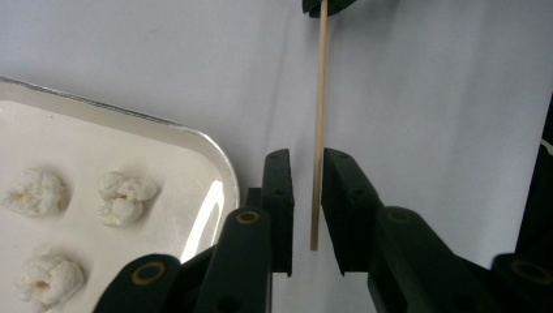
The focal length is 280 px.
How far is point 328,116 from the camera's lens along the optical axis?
0.436 feet

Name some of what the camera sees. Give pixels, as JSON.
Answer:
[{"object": "skewer", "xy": [318, 124]}]

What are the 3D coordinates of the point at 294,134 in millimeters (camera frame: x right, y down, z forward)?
(8, -10, 133)

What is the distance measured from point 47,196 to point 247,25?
119 millimetres

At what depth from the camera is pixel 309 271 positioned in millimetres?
128

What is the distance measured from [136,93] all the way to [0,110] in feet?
0.21

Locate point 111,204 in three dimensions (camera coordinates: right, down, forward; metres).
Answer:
(-0.072, 0.021, 0.122)

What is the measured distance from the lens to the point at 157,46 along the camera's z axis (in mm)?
138

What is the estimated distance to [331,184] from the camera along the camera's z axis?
0.290 ft

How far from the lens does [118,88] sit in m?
0.14

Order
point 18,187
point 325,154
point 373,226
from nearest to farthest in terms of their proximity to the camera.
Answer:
1. point 373,226
2. point 325,154
3. point 18,187

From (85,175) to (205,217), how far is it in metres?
0.06

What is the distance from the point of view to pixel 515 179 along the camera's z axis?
5.03 inches

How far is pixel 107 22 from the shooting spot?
14.0cm

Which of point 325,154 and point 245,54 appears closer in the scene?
point 325,154

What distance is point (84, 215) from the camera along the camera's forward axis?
130mm

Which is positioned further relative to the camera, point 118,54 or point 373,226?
point 118,54
